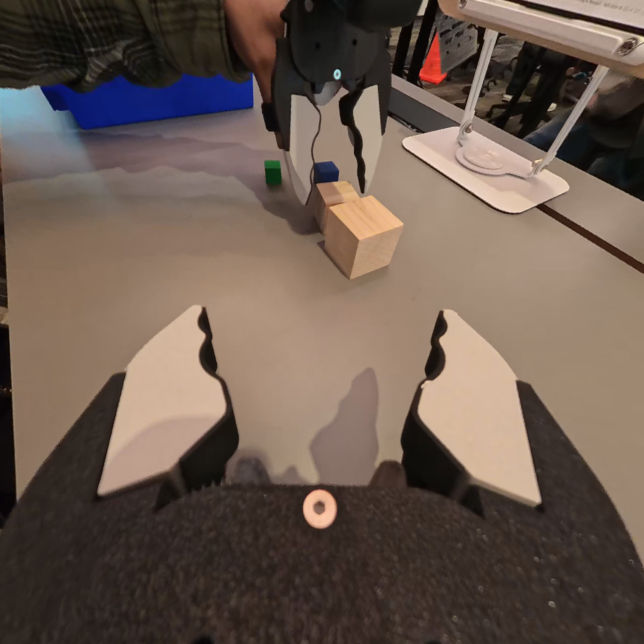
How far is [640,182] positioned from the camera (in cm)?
76.4

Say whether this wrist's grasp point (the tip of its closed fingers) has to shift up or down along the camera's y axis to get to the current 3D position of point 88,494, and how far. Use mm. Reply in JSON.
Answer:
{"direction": "down", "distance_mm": 43}

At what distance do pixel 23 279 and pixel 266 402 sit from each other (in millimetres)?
249

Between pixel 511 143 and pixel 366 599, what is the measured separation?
0.66 metres

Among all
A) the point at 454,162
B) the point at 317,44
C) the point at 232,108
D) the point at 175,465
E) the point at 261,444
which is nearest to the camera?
the point at 175,465

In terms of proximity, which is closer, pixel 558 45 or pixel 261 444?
pixel 261 444

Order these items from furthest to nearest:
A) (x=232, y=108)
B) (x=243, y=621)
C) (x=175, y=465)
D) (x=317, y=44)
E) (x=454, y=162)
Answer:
1. (x=232, y=108)
2. (x=454, y=162)
3. (x=317, y=44)
4. (x=175, y=465)
5. (x=243, y=621)

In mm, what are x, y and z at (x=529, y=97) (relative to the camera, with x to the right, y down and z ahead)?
(1977, -2143, 2579)

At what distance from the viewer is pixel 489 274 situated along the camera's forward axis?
291 millimetres

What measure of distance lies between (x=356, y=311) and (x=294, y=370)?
0.08m

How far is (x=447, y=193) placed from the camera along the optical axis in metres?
0.38

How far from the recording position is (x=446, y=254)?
305 millimetres

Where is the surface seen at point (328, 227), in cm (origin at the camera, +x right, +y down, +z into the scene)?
(0.7, -9.3, 26.9)

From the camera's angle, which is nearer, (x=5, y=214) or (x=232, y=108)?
(x=5, y=214)

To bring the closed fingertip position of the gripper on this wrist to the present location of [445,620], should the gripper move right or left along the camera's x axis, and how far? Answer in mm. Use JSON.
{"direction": "right", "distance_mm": 17}

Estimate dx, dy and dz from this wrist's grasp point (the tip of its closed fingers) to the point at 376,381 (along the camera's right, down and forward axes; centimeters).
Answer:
(4.3, 5.6, 6.9)

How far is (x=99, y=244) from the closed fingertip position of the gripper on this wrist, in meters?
0.27

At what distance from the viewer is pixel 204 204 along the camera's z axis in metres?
0.32

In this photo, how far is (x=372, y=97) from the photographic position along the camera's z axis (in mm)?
240

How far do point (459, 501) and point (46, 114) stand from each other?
670 mm

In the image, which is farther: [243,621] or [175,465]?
[175,465]

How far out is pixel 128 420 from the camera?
0.224 feet

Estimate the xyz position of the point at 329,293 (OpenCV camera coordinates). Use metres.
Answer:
(0.007, -0.027, 0.259)

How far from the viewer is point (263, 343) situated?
8.83 inches

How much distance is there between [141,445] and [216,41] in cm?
32.5

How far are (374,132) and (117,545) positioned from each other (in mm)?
317

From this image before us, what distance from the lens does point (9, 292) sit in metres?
0.23
